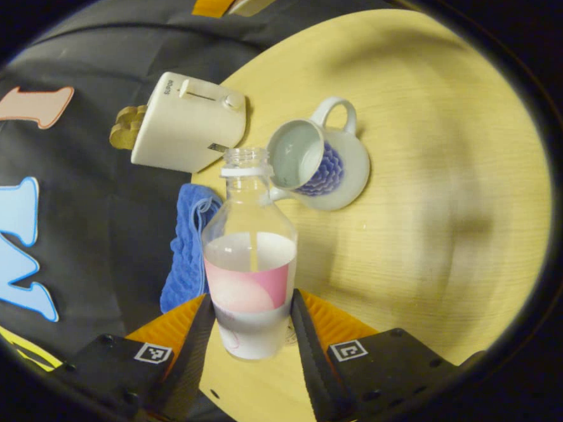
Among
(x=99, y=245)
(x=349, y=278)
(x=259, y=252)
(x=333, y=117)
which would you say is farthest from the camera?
(x=99, y=245)

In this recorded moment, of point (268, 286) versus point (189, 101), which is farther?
point (189, 101)

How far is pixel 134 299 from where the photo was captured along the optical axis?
0.328 m

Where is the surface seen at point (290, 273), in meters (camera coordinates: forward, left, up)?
(0.117, -0.006, -0.043)

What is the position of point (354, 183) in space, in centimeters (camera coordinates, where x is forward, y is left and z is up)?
(17.6, -6.8, 2.8)

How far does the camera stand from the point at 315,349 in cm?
7.3

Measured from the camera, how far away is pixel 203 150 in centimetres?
31.7

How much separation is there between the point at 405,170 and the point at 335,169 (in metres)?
0.083

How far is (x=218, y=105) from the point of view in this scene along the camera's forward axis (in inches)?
10.65

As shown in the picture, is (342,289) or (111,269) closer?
(342,289)

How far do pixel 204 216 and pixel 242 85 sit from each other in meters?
0.363

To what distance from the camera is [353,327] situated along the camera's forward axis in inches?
3.51

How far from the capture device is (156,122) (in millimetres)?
217

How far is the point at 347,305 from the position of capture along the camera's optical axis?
19.3cm

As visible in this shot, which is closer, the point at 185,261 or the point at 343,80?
the point at 343,80

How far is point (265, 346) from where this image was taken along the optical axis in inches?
4.89

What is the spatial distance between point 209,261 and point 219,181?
309 millimetres

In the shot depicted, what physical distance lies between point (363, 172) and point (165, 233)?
16.43 inches

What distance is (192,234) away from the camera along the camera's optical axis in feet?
1.212

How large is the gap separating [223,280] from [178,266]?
366 millimetres

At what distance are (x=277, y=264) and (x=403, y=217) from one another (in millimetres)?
138

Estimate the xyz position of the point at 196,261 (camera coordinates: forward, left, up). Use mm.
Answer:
(358, 163, -113)

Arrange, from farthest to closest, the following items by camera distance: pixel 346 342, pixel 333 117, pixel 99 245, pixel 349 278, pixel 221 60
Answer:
pixel 221 60 > pixel 99 245 > pixel 333 117 > pixel 349 278 > pixel 346 342
